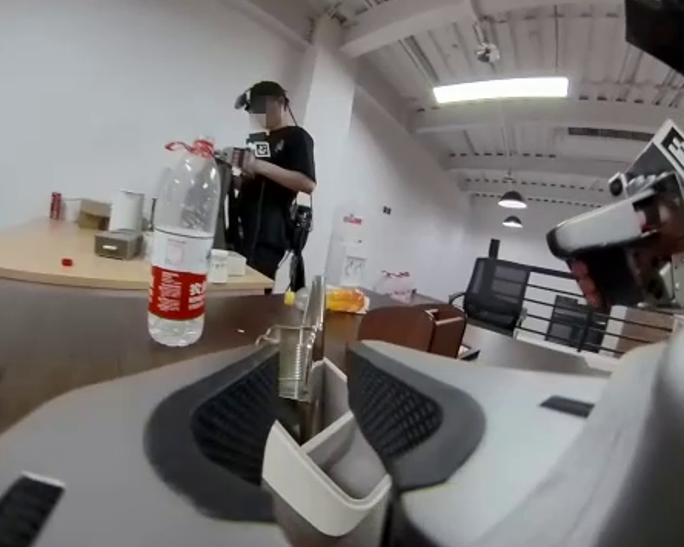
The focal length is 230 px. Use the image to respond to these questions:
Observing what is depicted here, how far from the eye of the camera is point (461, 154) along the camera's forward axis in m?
3.836

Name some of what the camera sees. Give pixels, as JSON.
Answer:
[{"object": "container", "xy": [325, 480]}]

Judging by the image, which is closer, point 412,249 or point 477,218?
point 412,249

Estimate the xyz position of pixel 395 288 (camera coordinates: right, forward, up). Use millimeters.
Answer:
(727, 3205, -203)

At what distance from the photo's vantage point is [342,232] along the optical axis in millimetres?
2083

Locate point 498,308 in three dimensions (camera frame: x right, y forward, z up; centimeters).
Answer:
(122.4, 172.9, -29.8)

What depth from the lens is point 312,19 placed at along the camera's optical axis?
49.61 inches

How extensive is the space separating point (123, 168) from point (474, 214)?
611.5cm

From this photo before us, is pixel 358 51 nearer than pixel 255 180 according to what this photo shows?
No

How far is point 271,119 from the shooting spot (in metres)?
0.908

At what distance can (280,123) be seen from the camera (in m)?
0.944

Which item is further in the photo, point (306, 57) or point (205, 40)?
point (306, 57)

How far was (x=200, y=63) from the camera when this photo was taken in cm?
88.6

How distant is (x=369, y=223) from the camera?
2.680m

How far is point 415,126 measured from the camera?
2794 millimetres

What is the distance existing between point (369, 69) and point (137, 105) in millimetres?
2242

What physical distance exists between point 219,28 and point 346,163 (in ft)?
5.235

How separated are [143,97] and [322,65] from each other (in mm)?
1327
